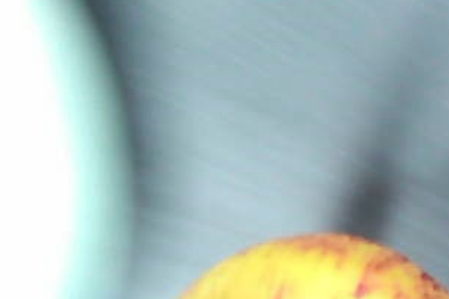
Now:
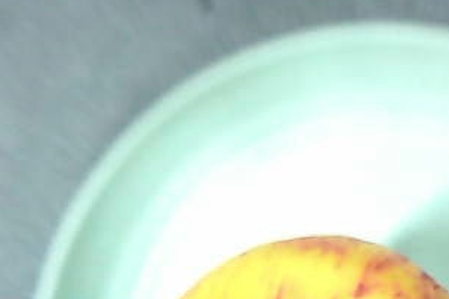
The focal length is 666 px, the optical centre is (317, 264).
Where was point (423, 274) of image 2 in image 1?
moved
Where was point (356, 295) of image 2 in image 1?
moved
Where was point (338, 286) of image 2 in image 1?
moved
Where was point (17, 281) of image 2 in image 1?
out of view
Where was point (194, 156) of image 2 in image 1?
out of view
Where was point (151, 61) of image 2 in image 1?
out of view
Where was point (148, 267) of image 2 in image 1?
out of view
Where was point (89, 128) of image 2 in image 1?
out of view
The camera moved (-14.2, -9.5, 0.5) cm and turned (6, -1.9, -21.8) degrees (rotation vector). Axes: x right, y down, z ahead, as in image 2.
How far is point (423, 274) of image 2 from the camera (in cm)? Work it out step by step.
Match in image 1: it moved, so can't triangulate
Depth ~ 11.7 cm
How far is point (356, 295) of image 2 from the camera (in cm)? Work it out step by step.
Match in image 1: it moved, so can't triangulate
Depth ~ 10.7 cm
